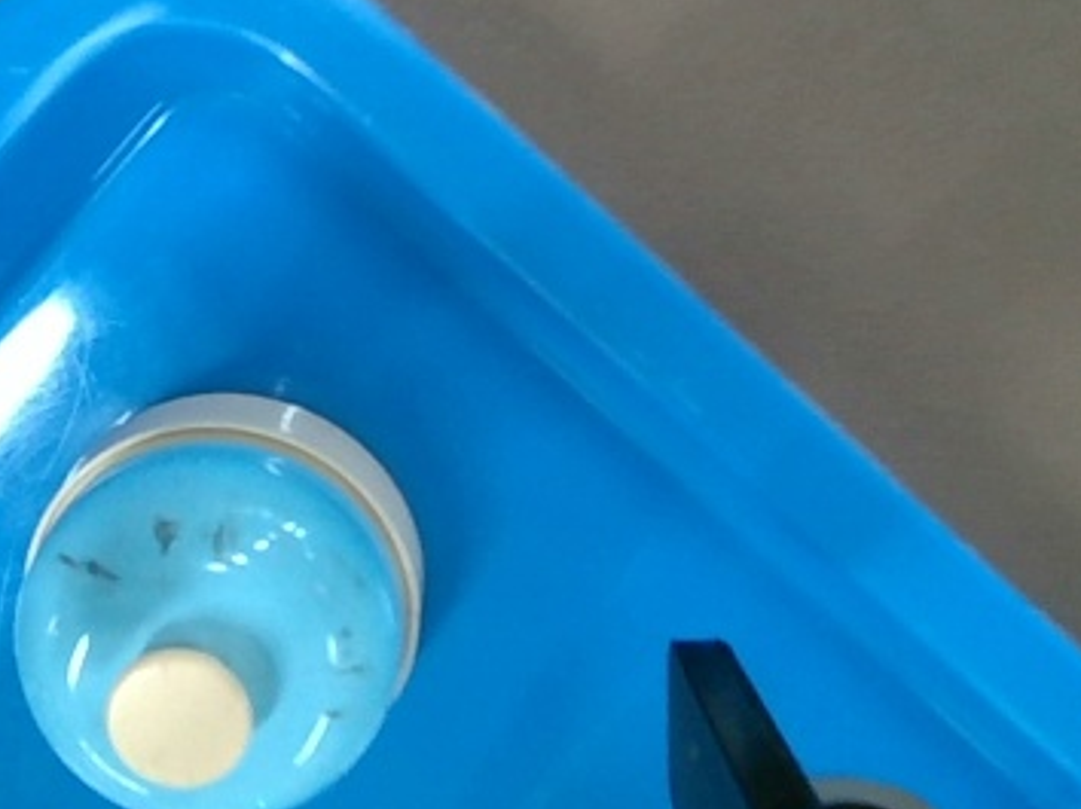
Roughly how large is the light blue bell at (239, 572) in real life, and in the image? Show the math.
True size ≈ 6.3 cm
Edge pixels: (123, 807), (316, 419)
Size in pixels = √((316 − 123)² + (807 − 419)²) = 433 px
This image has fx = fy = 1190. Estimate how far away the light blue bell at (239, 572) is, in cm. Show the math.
Distance = focal length × true size / size in pixels = 1190 × 6.3 / 433 = 17.3 cm
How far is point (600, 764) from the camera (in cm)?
20.5
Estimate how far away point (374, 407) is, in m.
0.20
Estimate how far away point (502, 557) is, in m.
0.20
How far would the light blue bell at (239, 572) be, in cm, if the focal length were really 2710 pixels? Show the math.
Distance = focal length × true size / size in pixels = 2710 × 6.3 / 433 = 39.4 cm
